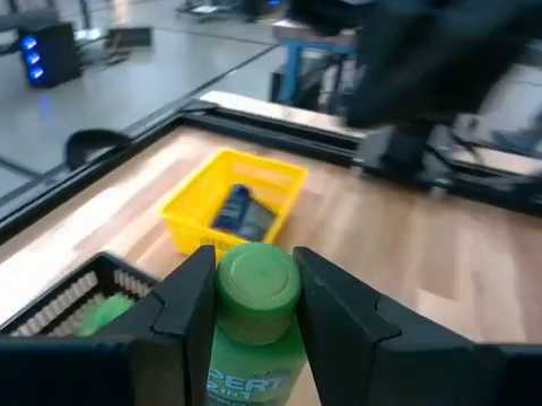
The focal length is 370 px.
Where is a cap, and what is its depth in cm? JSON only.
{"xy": [256, 277], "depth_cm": 9.0}
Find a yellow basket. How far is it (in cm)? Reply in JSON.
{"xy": [271, 178], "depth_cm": 45.4}
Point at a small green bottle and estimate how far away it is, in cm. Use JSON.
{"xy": [259, 353], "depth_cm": 9.2}
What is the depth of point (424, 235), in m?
0.43
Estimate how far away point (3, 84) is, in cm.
331.6
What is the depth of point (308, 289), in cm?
8.7
